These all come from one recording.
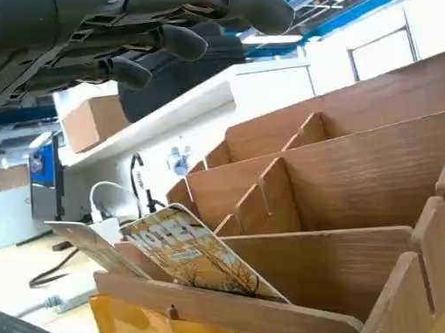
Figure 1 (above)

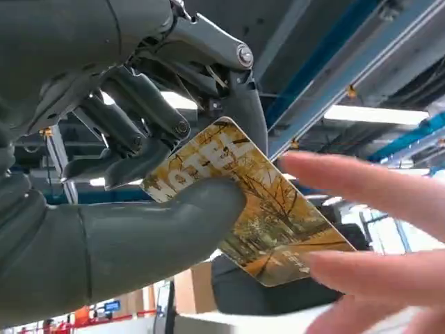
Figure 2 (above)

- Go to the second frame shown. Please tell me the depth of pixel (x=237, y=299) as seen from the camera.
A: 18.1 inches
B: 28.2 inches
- A
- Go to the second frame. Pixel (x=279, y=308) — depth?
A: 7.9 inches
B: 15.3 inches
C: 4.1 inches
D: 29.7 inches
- B
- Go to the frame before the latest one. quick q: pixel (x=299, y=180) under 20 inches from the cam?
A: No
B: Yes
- B
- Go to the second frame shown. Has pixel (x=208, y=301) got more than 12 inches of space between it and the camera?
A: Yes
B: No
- A
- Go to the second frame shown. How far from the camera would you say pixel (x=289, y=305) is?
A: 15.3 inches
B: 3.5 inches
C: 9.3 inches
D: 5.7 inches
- A
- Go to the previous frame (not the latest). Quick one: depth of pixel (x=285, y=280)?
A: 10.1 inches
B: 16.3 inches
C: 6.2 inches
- C
